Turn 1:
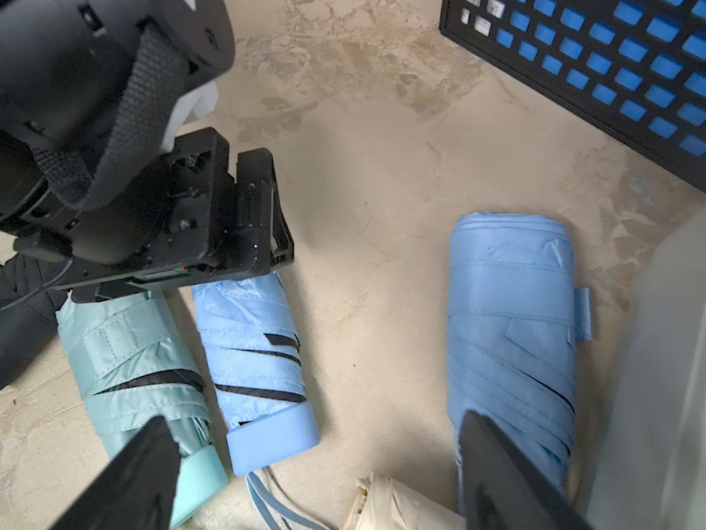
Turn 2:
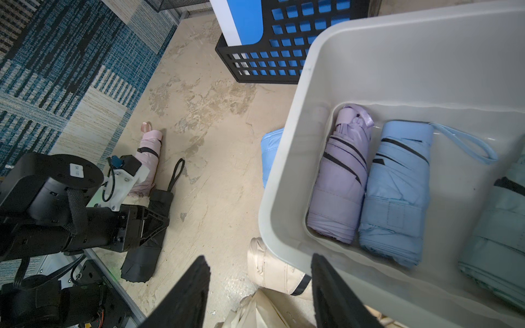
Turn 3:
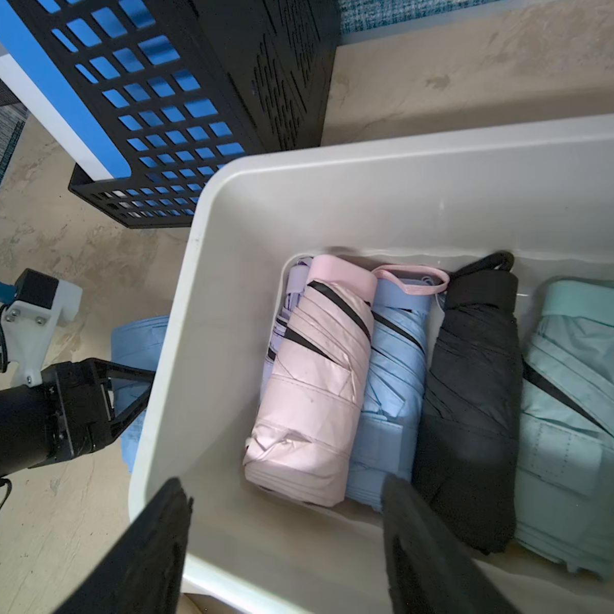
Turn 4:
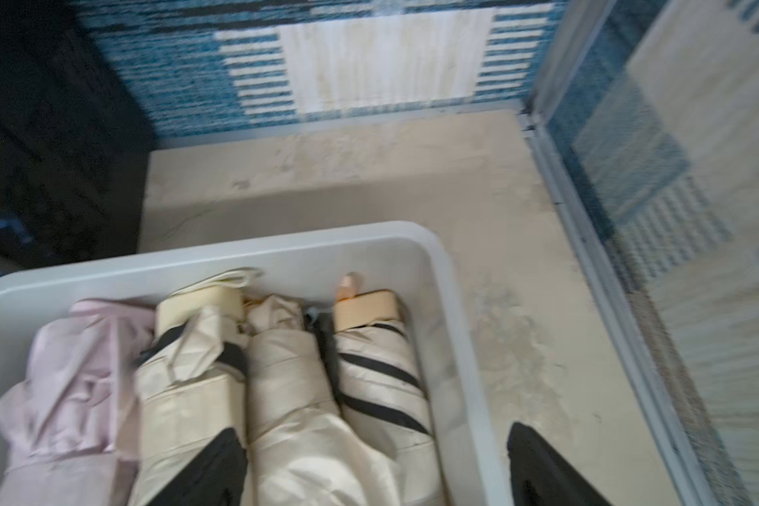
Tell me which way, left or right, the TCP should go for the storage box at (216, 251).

Left.

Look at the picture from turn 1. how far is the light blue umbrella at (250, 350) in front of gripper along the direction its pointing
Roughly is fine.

13 cm.

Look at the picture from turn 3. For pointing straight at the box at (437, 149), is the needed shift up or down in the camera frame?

Up.

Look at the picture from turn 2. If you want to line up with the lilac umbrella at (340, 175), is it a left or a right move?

Right.

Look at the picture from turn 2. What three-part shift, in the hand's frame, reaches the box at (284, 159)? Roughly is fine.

Right: 2 cm / up: 2 cm / forward: 9 cm.

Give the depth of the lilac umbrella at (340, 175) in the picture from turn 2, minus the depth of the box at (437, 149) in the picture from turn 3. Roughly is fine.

4 cm.

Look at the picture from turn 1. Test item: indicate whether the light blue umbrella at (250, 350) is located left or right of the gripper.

Left.

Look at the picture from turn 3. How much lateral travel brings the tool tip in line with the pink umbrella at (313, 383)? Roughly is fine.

Right: 2 cm.

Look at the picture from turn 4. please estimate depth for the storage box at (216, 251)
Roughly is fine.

21 cm.

